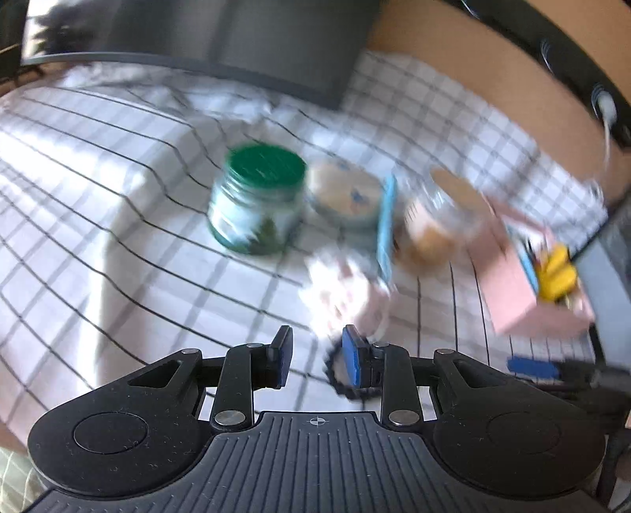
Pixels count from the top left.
Prompt: When a scanner sweeps this picture from top to bottom, does it reach the dark monitor later than the black scrunchie?
Response: No.

Prompt: To keep the part of the pink box seen at column 513, row 284 in view, which half of the photo should you cover, the left or right?
Response: Left.

Prompt: If the pink box seen at column 513, row 284 is the target, which direction of camera turn would worsen the aim, right or left?
Response: Left.

